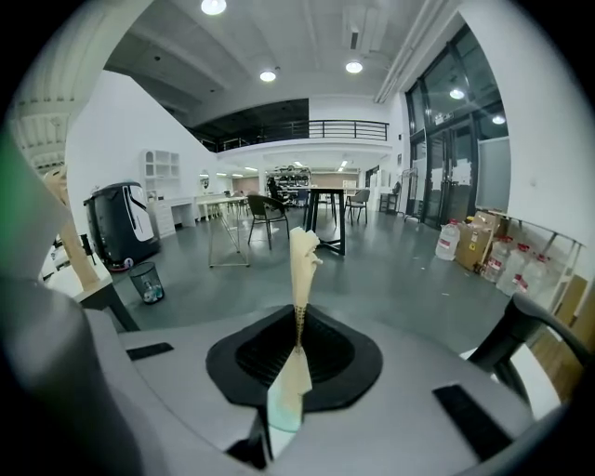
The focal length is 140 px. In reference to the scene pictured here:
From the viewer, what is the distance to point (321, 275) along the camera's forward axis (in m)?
1.227

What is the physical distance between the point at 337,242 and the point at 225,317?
1.599 metres

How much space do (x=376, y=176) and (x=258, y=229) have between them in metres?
5.398

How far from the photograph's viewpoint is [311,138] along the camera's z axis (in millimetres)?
5099

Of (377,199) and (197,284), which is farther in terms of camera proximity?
(377,199)

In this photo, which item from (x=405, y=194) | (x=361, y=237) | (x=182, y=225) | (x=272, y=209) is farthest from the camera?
(x=405, y=194)

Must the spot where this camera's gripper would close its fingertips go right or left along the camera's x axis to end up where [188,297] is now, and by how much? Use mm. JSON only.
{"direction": "left", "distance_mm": 874}

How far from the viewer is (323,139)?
4.870 meters

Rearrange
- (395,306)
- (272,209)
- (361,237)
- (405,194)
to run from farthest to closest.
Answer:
(405,194) → (361,237) → (272,209) → (395,306)

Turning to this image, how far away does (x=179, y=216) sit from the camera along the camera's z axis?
9.948 feet

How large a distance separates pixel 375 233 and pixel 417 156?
11.971 ft

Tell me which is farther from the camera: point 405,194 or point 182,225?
point 405,194

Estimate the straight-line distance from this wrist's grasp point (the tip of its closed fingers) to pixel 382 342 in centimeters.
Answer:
79.7

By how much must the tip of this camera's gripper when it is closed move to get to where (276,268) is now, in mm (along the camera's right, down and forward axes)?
(-231, 268, 1248)

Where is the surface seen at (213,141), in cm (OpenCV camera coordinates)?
(-459.2, -496.6, 584.0)

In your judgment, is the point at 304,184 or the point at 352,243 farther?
the point at 304,184

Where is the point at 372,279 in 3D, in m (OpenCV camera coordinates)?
(0.640, 0.388, 1.139)

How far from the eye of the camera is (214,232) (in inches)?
100.47

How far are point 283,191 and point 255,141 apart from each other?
313.8 cm

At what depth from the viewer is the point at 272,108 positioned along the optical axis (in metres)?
5.295

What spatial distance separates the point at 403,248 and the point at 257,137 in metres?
7.232

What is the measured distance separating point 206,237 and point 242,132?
21.217ft

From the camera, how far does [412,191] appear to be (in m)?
3.831

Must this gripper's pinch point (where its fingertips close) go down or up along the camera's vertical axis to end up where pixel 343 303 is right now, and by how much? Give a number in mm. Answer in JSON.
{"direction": "down", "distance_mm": 417}

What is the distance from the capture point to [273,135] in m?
5.714

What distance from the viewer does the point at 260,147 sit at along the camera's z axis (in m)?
5.333

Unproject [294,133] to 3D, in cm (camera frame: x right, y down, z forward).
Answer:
(-28.3, -460.8, 545.6)
